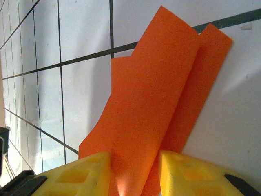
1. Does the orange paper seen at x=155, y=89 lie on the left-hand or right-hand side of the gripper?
For the orange paper seen at x=155, y=89, it's right.
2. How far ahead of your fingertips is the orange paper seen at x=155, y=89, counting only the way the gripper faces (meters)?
0.011 m along the approach axis.
